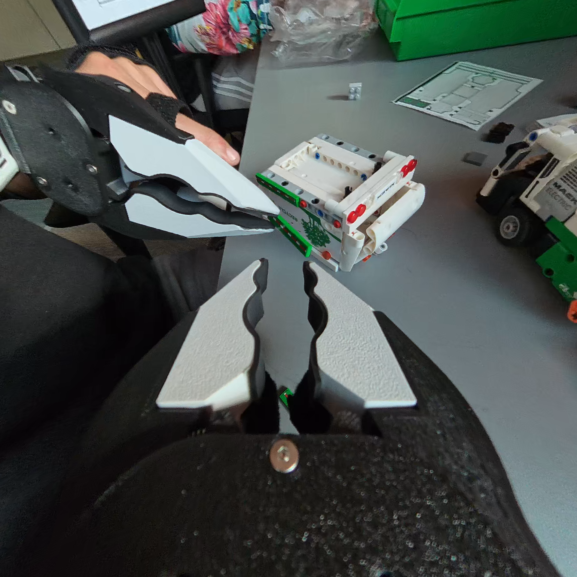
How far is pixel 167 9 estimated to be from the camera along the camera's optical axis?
0.399 meters

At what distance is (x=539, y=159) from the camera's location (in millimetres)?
169

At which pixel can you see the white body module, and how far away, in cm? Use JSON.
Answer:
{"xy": [340, 199], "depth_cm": 17.0}

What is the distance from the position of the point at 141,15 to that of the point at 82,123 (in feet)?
1.422

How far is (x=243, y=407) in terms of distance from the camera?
2.85 inches

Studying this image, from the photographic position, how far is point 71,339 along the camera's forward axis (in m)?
0.195

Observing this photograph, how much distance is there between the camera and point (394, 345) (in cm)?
8.0

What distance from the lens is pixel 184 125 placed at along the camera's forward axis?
0.514ft

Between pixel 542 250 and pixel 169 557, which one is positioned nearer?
pixel 169 557

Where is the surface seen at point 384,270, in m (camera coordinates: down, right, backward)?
(-0.015, 0.081, -0.203)

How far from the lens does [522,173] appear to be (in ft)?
0.585

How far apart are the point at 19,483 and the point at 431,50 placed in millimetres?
654

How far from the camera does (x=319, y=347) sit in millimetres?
79

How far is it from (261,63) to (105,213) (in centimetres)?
47.4

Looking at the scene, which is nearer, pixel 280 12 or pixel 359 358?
pixel 359 358

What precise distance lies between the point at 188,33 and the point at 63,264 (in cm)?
88.2

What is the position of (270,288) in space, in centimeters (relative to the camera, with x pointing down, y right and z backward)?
(0.0, -1.5, -20.8)

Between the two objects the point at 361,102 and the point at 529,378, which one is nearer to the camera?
the point at 529,378
